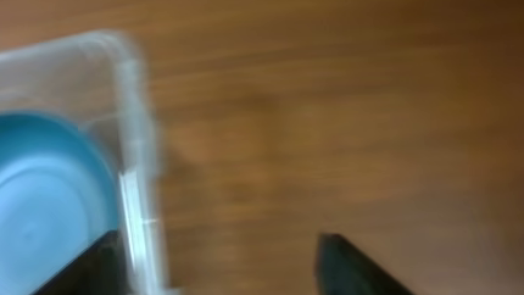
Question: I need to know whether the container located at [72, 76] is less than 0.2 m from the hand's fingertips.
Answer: Nope.

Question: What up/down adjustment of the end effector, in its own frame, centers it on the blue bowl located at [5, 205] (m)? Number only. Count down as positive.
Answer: 0.168

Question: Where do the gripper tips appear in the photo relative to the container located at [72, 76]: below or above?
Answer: Below.

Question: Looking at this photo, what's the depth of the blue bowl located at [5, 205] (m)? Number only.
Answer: 0.368

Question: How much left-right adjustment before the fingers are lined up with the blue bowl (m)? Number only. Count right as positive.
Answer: -0.212

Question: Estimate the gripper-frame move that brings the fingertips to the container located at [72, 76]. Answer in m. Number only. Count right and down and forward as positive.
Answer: [-0.172, 0.077, 0.324]

